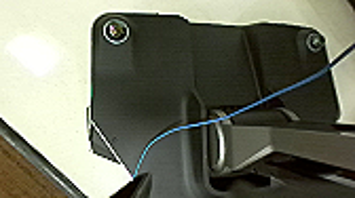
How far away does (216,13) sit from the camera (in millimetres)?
794

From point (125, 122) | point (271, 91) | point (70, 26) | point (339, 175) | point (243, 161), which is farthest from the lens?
point (70, 26)

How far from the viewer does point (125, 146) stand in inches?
14.78

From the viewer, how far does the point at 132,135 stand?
38.2cm

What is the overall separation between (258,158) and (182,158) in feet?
0.48

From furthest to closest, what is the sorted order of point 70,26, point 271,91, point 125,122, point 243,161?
point 70,26 → point 271,91 → point 125,122 → point 243,161

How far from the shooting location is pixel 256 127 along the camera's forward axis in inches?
11.00

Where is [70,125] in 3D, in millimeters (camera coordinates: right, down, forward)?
(-350, 86, 628)

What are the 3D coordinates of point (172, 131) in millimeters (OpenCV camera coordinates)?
(-10, 64, 374)

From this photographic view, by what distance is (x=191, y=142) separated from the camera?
0.37m

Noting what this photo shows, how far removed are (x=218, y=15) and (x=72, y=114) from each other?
26.49 inches

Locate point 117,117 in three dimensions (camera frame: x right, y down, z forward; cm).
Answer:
(-12.1, 3.6, 38.6)

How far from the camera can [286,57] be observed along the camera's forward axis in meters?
0.52

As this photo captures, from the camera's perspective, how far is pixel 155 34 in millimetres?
431

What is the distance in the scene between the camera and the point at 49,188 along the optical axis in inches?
23.79

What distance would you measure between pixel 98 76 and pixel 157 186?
24.7 cm

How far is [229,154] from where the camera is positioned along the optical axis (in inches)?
12.72

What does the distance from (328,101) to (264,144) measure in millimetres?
403

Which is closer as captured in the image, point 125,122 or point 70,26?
point 125,122

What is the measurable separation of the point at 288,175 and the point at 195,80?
0.29 metres

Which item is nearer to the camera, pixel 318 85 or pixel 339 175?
pixel 339 175

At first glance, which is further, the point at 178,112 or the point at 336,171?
the point at 178,112

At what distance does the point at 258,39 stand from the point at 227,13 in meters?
0.35
